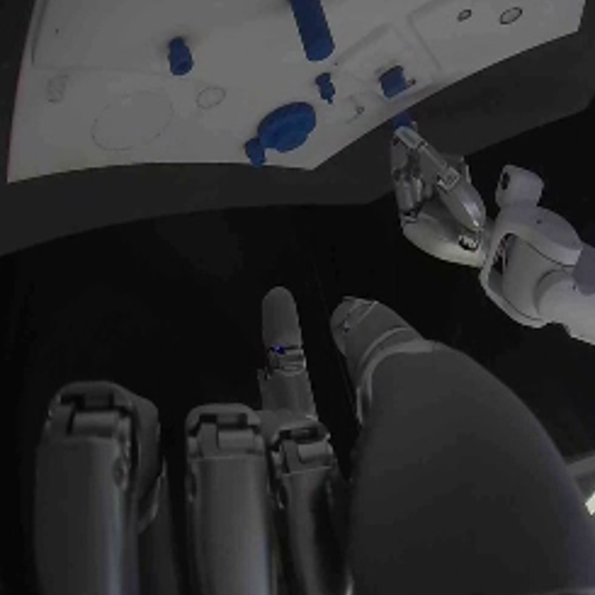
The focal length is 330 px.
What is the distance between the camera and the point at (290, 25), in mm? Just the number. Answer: 194
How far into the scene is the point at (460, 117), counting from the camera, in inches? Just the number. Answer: 18.5
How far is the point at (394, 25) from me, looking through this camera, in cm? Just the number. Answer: 23.4
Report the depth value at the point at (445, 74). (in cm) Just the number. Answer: 32.2
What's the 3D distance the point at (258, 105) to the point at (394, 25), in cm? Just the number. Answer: 13.1
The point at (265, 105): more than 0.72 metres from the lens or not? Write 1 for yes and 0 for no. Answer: 0
